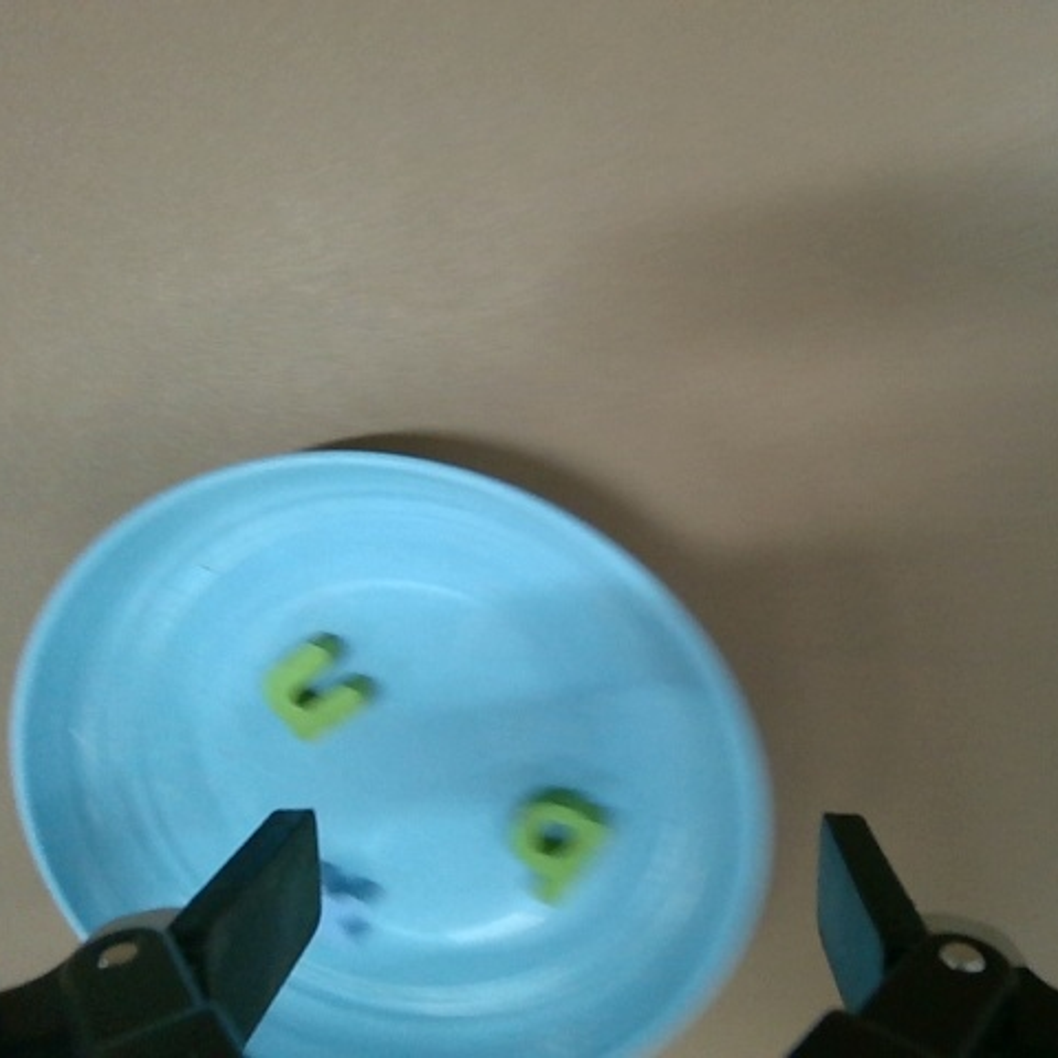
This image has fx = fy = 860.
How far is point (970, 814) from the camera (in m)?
0.24
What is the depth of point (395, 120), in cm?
19.9
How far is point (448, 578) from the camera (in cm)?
22.6
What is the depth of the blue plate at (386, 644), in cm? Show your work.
Real span ≈ 19.5 cm
Edge pixels: (14, 754), (759, 754)
Span in pixels = 759 - 14 = 745 px
Depth = focal length × real span / span in pixels = 860 × 19.5 / 745 = 22.5 cm
